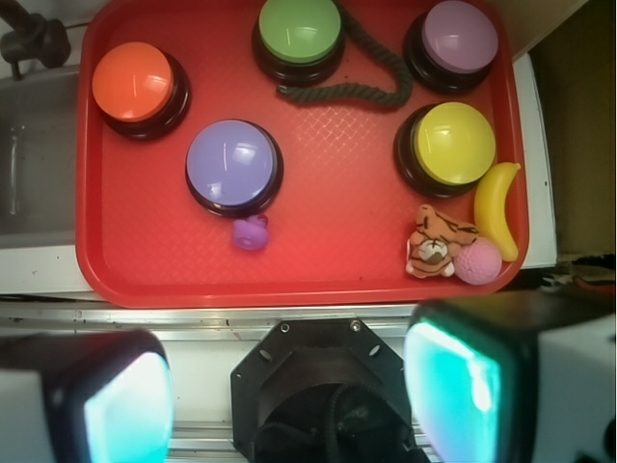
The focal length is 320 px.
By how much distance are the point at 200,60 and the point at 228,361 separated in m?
0.287

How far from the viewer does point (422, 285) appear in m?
0.283

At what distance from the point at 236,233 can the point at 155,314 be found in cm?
10.7

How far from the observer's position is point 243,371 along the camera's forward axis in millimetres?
273

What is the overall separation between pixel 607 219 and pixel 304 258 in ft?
0.901

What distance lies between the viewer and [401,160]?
28.5 cm

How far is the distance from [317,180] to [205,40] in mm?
177

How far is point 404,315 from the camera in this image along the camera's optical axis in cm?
28.1

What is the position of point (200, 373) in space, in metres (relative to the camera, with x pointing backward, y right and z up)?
(-0.286, -0.085, -0.126)

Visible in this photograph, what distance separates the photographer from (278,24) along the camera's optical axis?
0.881ft

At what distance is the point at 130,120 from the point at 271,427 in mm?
265

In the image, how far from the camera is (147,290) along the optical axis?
28.5 cm

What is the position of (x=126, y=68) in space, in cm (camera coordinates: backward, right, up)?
(-26.2, -14.3, 14.4)

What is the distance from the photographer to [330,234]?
296mm

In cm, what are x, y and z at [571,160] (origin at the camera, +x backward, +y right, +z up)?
(-28.4, 26.9, 7.3)

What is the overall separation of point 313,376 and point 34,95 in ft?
1.228

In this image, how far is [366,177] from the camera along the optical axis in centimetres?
29.9

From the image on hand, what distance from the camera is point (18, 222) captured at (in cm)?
29.1
